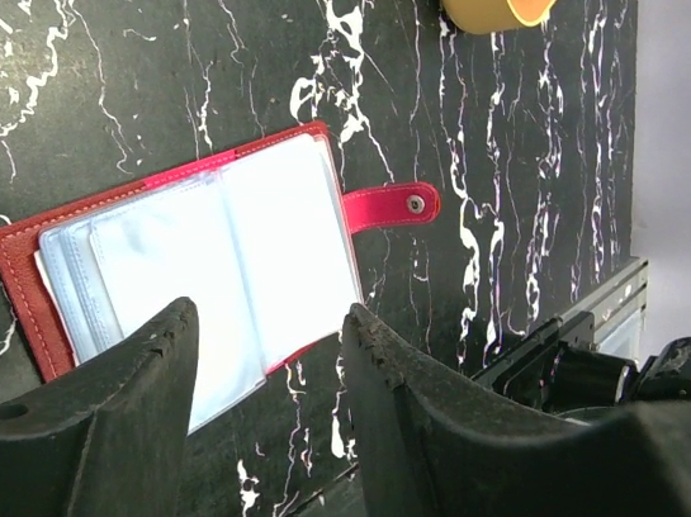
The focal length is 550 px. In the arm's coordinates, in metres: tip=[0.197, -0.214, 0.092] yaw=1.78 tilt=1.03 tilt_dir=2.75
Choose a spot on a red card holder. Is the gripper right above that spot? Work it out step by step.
Red card holder: pixel (400, 203)
Going straight down, the gripper lands at: (145, 281)
Error right in the image ≈ 0.137 m
Error up in the image ≈ 0.026 m
Image right, in the arm's axes = (cos(yaw), sin(yaw)) = (cos(1.78), sin(1.78)) = (-0.208, 0.978)
Image up, in the arm's axes = (-sin(yaw), cos(yaw)) = (-0.978, -0.208)
Move = error right · image right + error up · image up = 0.137 · (-0.208, 0.978) + 0.026 · (-0.978, -0.208) = (-0.054, 0.129) m
Target = tip + move = (0.197, -0.214) + (-0.054, 0.129) = (0.143, -0.085) m
Length of the move = √((-0.054)² + 0.129²) = 0.140 m
Lined up (within 0.02 m)? 0.140 ≥ 0.02, so no
